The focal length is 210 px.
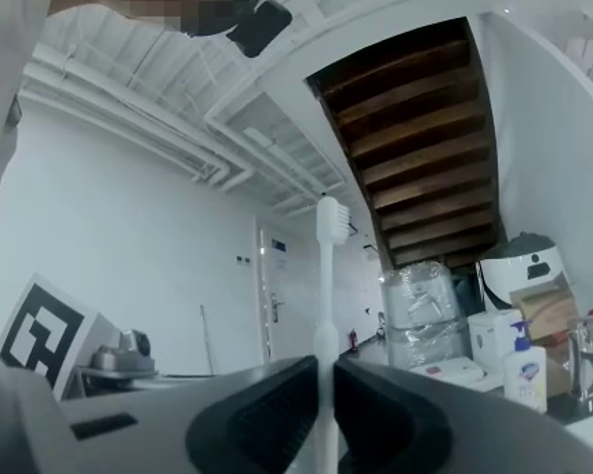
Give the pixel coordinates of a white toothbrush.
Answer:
[324, 361]

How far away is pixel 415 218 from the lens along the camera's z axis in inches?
72.58

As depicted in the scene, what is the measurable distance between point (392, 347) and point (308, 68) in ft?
6.508

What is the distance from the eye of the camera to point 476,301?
1.351 meters

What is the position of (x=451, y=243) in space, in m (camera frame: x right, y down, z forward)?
(1.699, 0.036, 1.909)

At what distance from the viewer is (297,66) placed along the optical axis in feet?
3.961

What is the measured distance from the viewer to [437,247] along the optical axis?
1992 mm

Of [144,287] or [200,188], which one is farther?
[200,188]

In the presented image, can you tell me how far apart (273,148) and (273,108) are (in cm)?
36.1

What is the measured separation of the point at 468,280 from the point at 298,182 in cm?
203.9

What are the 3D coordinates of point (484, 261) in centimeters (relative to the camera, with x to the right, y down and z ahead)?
(124.2, 13.6, 103.9)

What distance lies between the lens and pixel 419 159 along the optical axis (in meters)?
1.519

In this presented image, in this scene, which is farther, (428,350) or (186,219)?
(186,219)

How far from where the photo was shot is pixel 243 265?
2.196 meters

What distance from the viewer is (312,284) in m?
3.024

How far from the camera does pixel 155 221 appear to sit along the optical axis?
159.5 cm

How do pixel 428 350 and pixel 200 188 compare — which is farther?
pixel 200 188

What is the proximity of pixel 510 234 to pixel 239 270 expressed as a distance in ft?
9.350
